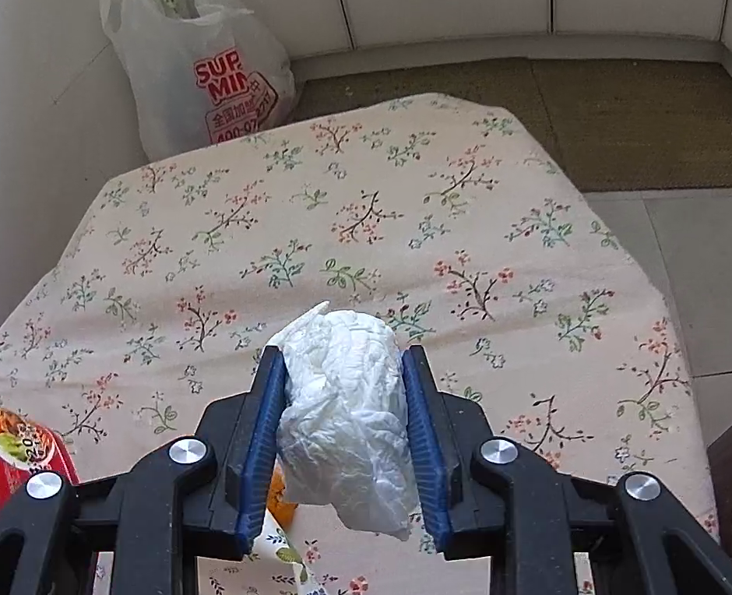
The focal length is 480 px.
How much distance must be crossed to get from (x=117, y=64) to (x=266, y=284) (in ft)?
2.21

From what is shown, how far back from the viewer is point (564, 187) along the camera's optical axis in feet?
1.16

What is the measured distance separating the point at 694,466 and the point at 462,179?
278 mm

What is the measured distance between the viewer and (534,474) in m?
0.07

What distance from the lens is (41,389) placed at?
33.9 cm

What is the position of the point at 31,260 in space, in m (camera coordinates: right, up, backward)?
(-0.490, 0.041, -0.580)

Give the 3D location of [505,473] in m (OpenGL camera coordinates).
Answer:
(0.023, -0.030, -0.075)

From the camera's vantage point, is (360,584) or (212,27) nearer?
(360,584)

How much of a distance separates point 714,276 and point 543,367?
1.546ft

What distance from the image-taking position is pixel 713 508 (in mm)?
204

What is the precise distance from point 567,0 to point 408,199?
0.68 metres

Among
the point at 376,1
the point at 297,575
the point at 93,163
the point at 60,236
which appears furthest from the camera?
the point at 376,1

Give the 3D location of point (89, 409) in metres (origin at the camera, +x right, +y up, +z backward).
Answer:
(-0.213, -0.093, -0.323)

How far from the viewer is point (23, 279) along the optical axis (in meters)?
0.56

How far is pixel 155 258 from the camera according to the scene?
39.9 cm

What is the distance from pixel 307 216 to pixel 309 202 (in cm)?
1.6

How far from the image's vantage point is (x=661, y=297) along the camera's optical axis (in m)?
0.29

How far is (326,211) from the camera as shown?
38.7 cm

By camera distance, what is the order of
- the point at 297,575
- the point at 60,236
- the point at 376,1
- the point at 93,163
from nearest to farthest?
the point at 297,575 < the point at 60,236 < the point at 93,163 < the point at 376,1

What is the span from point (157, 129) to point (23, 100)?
10.63 inches

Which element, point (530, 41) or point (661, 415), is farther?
point (530, 41)

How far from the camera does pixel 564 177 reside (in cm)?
36.7

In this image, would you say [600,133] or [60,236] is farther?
[600,133]
